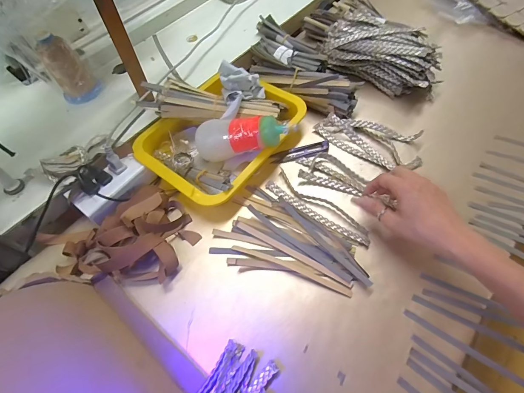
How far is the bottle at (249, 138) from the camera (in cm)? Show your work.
Edges: (194, 139), (294, 128)
Real span across the view: about 15.2 cm
Span in the image = sqrt((294 - 194)^2 + (139 - 128)^2) = 101 px
Focal length: about 300 px
Depth = focal length * real span / span in the image = 300 * 15.2 / 101 = 45.1 cm
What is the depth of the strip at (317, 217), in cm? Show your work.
Edges: (266, 184), (368, 245)
Real span across the view: about 17.8 cm
Span in the image = sqrt((368 - 266)^2 + (245 - 184)^2) = 119 px
Depth = focal length * real span / span in the image = 300 * 17.8 / 119 = 44.9 cm
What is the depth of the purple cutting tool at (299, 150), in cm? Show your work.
Edges: (273, 160), (328, 146)
Real span across the view: about 9.6 cm
Span in the image = sqrt((328 - 273)^2 + (160 - 146)^2) = 57 px
Depth = focal length * real span / span in the image = 300 * 9.6 / 57 = 50.5 cm
